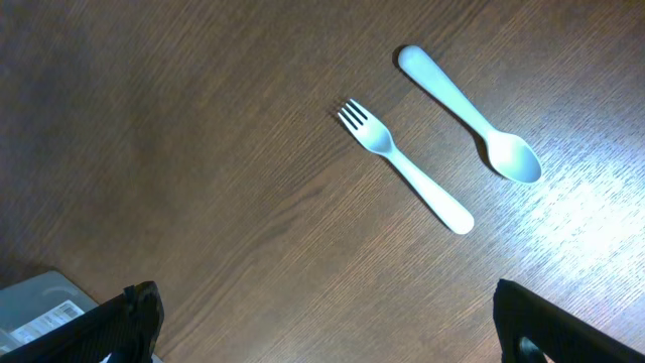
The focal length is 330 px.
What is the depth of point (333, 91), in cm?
29.3
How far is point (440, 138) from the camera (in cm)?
29.2
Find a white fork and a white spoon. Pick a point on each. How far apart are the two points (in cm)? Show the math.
White fork: pixel (366, 127), depth ≈ 29.1 cm
White spoon: pixel (514, 159), depth ≈ 28.3 cm
Offset in the image plane ≈ 13.1 cm
Depth offset = 29.1 − 28.3 = 0.8 cm
Distance = √(offset in the image plane² + depth offset²) = √(13.1² + 0.8²) = 13.1 cm
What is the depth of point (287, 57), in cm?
29.2
